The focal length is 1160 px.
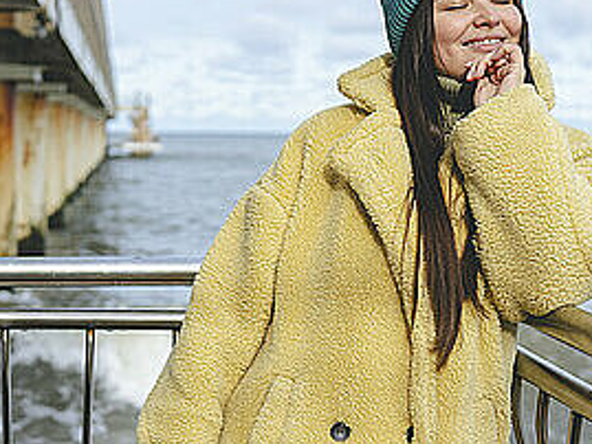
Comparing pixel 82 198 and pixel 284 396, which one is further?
pixel 82 198

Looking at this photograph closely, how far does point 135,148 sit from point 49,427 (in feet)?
223

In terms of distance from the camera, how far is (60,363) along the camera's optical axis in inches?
397

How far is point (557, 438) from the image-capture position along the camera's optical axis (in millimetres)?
9042

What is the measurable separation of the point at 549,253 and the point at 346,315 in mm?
319

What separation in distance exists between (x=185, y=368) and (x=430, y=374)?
0.39 meters

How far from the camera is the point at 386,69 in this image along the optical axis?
6.30 ft

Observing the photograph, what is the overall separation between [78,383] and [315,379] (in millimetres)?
7902

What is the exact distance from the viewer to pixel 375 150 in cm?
176

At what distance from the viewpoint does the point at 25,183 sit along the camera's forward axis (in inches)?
677

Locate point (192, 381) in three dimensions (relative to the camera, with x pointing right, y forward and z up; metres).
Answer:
(-0.16, 1.82, -0.25)

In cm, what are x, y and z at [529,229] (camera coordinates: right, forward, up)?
(33, 164, -1)

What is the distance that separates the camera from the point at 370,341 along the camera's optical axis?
175cm

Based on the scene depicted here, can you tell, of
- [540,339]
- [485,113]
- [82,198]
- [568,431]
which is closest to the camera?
[485,113]

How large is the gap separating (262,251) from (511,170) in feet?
1.36

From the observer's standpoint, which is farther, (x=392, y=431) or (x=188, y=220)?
(x=188, y=220)

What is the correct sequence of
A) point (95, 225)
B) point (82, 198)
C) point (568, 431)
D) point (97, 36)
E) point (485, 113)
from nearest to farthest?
point (485, 113), point (568, 431), point (97, 36), point (95, 225), point (82, 198)

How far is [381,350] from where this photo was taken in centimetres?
175

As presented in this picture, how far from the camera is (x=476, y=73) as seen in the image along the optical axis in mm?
1797

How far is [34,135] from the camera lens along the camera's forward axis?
1864 centimetres

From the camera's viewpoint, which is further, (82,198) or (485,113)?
(82,198)

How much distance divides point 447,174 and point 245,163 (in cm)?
7208

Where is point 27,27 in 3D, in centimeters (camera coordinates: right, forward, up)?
(-205, 879, 149)
